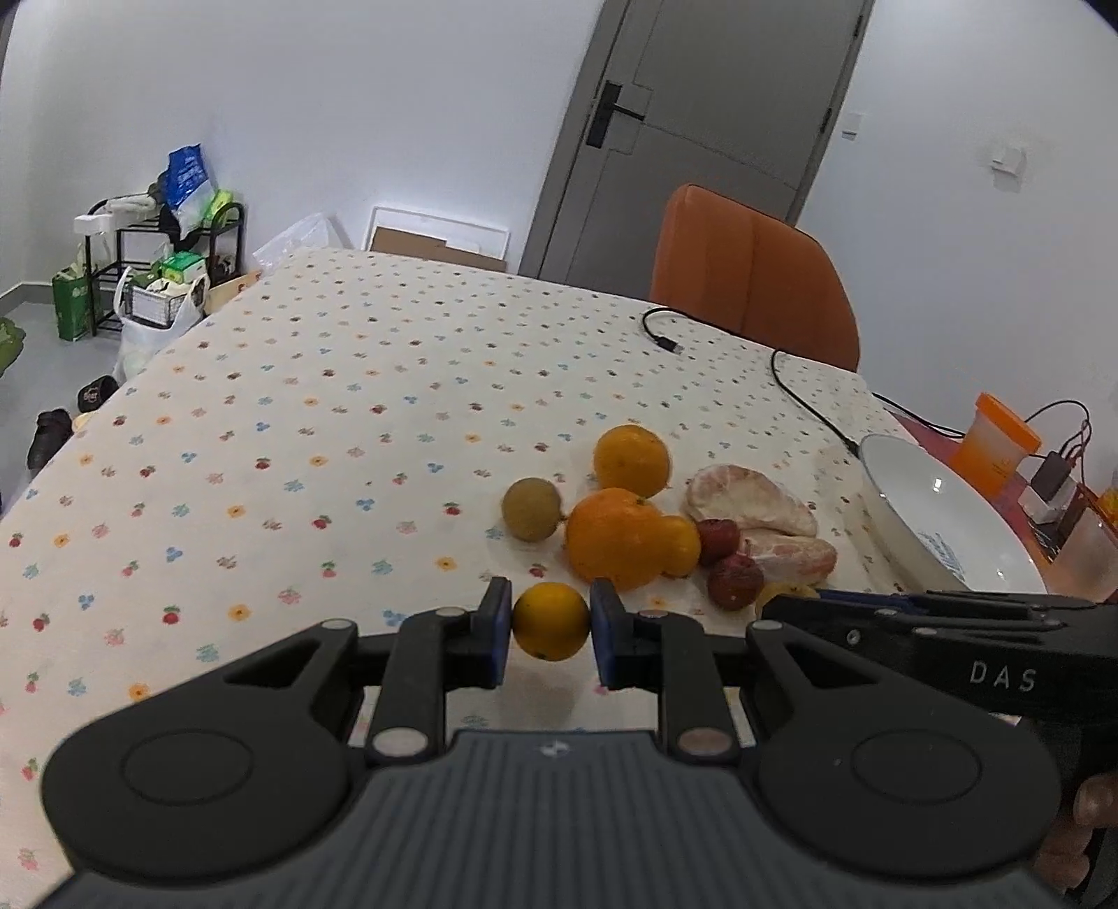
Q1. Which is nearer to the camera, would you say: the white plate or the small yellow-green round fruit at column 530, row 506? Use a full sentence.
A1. Of the white plate and the small yellow-green round fruit at column 530, row 506, the one in front from the camera's view is the small yellow-green round fruit.

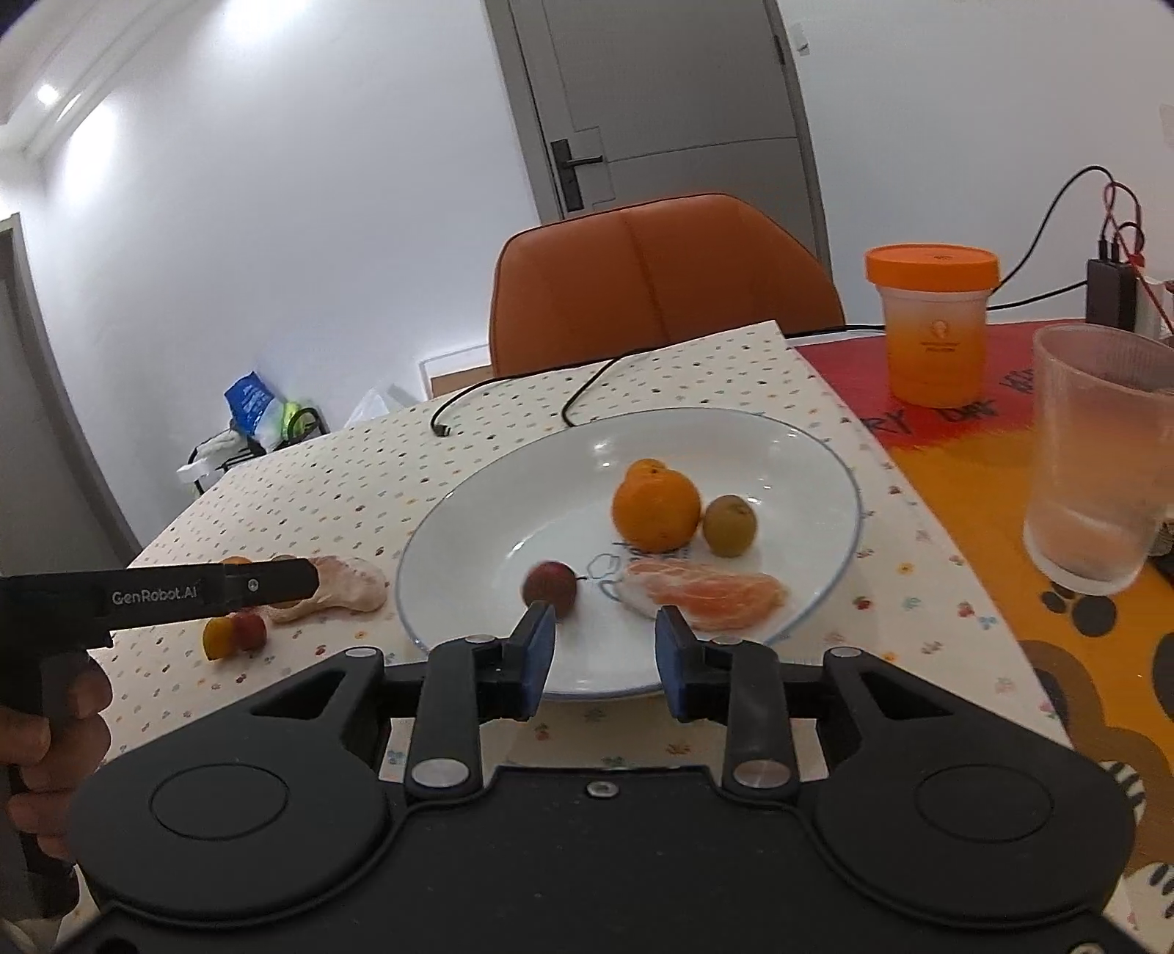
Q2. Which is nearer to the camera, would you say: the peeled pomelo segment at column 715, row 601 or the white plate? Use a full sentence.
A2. Of the peeled pomelo segment at column 715, row 601 and the white plate, the one in front from the camera's view is the peeled pomelo segment.

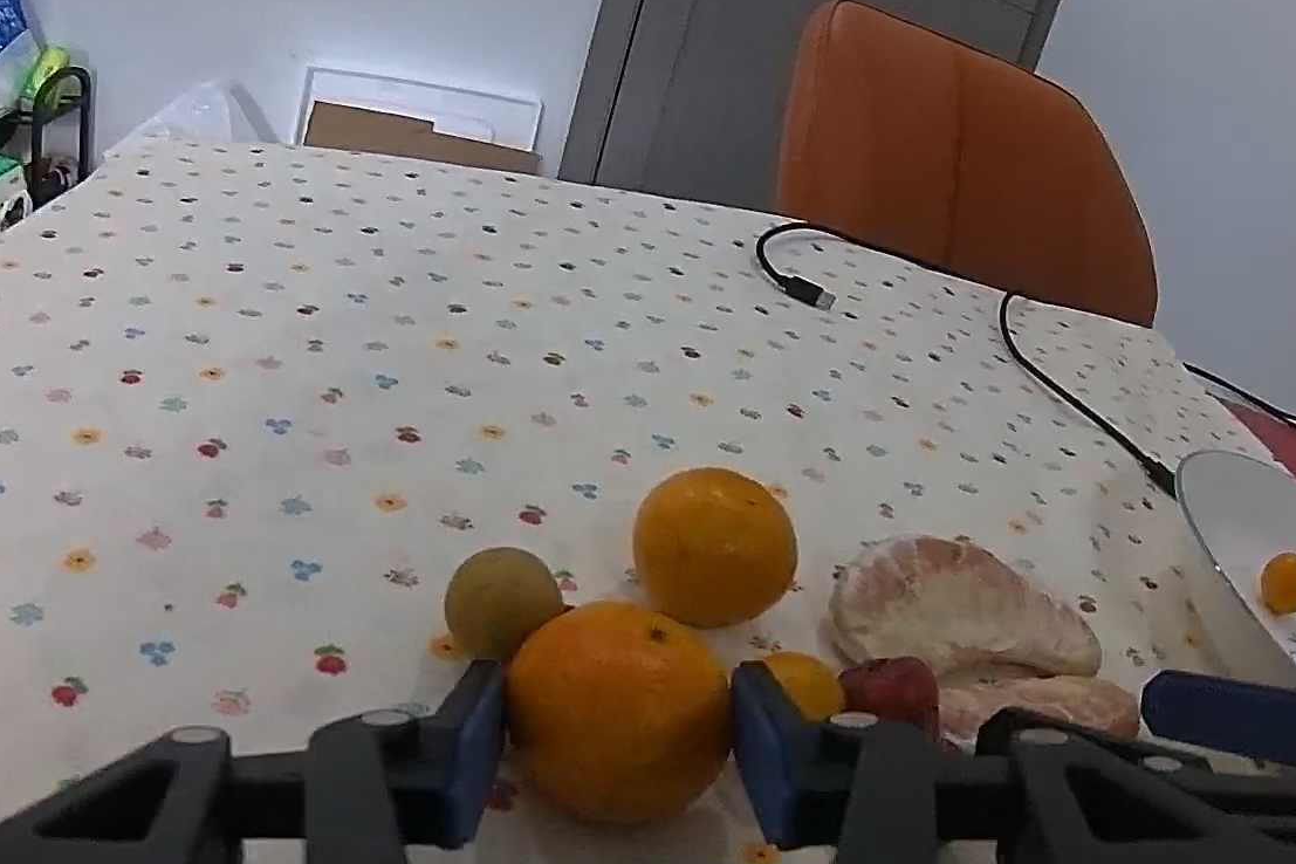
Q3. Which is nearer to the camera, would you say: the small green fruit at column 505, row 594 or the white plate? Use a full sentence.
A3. Of the small green fruit at column 505, row 594 and the white plate, the one in front from the camera's view is the small green fruit.

